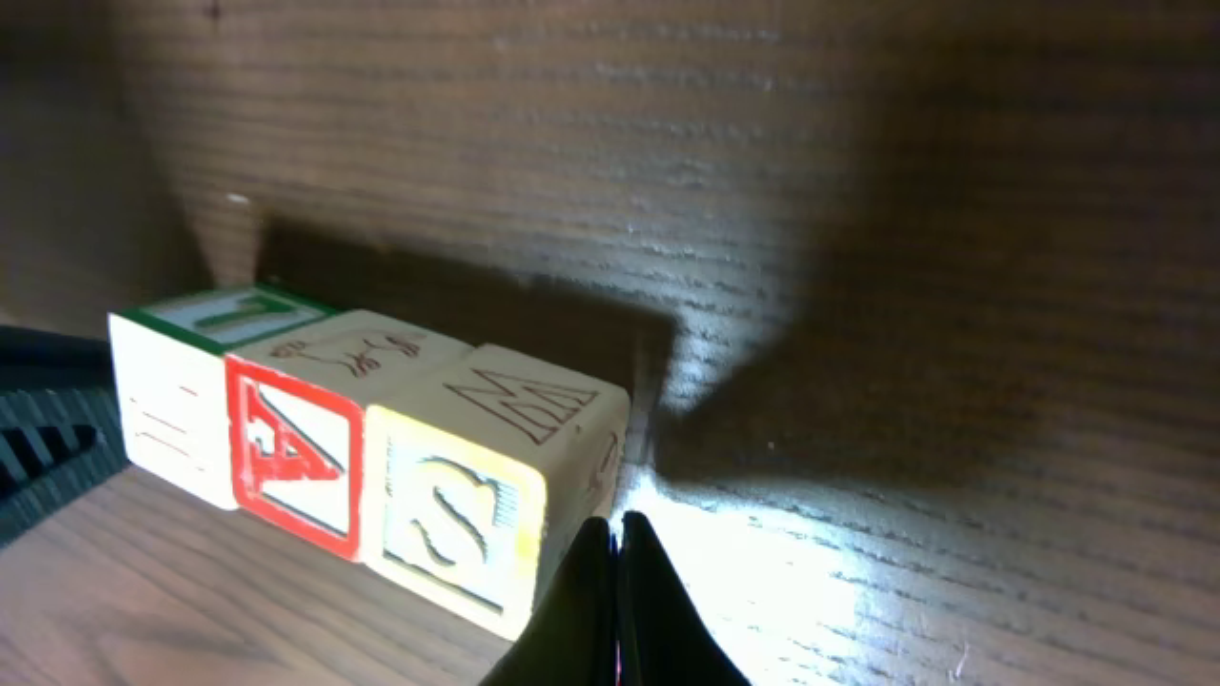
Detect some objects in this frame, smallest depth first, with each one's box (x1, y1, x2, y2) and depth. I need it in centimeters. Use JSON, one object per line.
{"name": "wooden letter block", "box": [362, 345, 629, 640], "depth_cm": 8.3}
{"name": "wooden letter block", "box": [227, 311, 471, 560], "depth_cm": 9.4}
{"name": "wooden letter block", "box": [109, 286, 332, 509], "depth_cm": 10.3}

